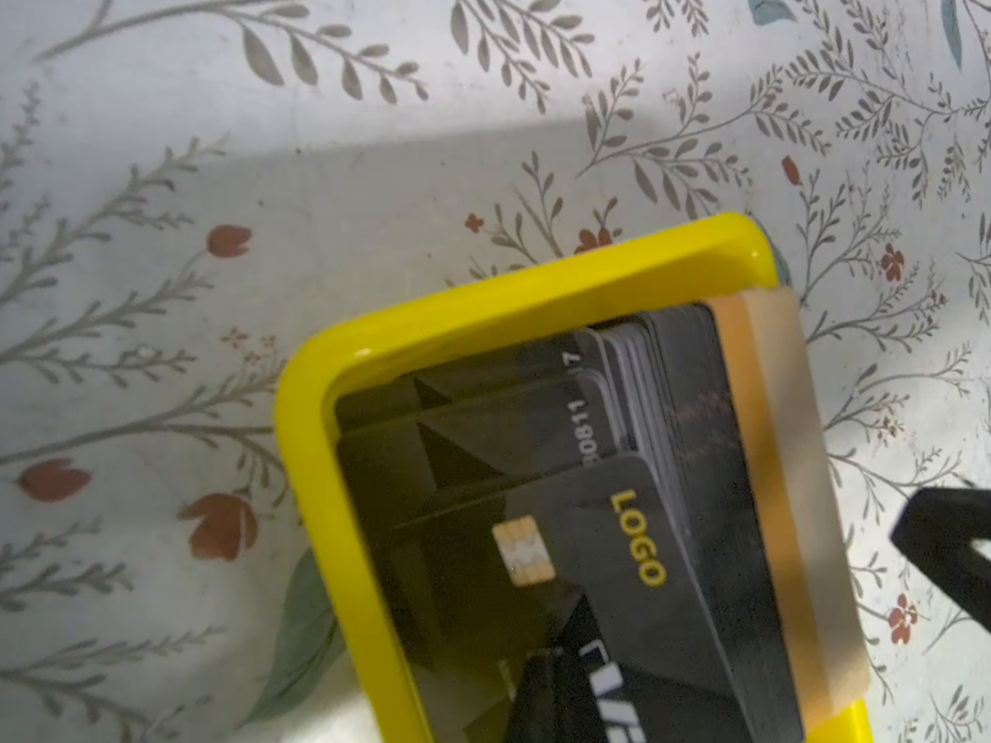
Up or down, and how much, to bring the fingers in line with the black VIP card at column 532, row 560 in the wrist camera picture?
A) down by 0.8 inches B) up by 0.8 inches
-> B
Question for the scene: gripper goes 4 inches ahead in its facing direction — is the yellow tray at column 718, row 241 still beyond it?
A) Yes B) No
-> B
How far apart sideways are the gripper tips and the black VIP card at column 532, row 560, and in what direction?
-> Left by 0.1 inches.
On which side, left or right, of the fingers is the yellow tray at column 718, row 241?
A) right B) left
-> A
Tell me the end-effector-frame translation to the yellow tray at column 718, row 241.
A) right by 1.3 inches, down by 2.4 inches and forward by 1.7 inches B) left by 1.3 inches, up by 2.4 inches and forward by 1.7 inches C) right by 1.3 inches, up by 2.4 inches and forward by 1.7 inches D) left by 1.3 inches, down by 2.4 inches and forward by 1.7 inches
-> C
